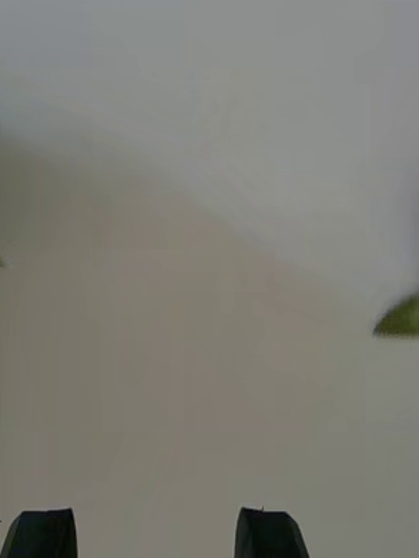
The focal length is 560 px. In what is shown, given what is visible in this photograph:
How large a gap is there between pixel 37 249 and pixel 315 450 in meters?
0.218

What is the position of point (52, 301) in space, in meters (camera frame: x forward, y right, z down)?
(0.325, -0.093, 0.013)

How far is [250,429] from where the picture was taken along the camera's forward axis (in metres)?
0.363

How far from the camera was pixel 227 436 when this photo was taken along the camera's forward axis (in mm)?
362

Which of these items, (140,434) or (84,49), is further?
(140,434)

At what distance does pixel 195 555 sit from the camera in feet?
1.254

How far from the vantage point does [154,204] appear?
31.9 centimetres

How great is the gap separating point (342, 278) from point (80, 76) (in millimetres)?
193

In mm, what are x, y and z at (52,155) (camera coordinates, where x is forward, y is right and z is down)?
(304, -88, -69)

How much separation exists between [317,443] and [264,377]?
5.9cm

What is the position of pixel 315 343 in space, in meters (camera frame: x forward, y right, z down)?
(0.355, 0.065, 0.040)

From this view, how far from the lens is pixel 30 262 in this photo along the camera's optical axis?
0.317m

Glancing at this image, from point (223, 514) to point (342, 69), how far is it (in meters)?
0.288

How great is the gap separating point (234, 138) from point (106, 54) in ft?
0.278

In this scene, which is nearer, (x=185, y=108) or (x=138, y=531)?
(x=185, y=108)

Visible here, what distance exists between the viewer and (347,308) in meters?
0.351

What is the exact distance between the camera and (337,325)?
1.159 feet

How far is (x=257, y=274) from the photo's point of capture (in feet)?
1.108

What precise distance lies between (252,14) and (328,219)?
12.4 cm

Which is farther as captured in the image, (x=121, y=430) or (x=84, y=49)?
(x=121, y=430)

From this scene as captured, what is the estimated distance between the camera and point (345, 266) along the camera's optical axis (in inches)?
13.56
